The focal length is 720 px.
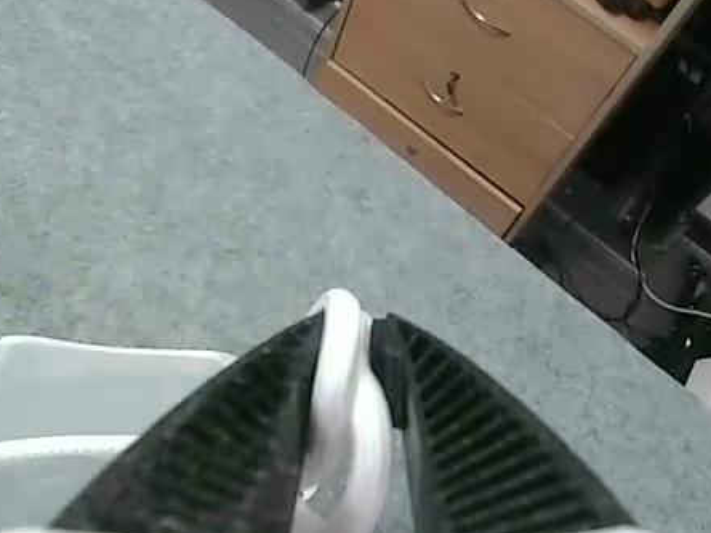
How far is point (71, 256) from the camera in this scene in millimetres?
459

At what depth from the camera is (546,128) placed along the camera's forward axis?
1313 mm

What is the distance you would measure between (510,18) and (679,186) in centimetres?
63.3

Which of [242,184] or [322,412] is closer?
[322,412]

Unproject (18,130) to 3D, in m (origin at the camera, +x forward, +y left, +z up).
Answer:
(0.500, 0.223, 0.091)

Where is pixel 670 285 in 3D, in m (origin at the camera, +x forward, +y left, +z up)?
(1.693, -0.760, -0.048)

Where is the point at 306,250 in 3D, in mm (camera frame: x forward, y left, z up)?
(504, 34, 11)

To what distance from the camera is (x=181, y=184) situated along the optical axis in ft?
1.667

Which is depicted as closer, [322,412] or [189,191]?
[322,412]

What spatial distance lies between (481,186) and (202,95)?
99.5cm

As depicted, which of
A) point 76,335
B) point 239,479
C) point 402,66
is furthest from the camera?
point 402,66

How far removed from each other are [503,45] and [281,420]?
1.263 metres

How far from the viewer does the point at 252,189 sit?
1.709 feet

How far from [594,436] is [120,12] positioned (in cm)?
48.0

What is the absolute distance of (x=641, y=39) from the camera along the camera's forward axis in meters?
1.132

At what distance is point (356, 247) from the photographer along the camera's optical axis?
516mm

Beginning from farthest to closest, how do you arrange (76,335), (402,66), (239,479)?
(402,66) > (76,335) > (239,479)

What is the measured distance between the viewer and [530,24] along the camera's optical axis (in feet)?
3.966

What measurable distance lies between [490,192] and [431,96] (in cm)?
23.2

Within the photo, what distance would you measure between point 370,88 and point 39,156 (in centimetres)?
110.7

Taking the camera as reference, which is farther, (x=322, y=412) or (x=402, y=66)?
(x=402, y=66)

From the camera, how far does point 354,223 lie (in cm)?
52.8

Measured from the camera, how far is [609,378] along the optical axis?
50.8cm
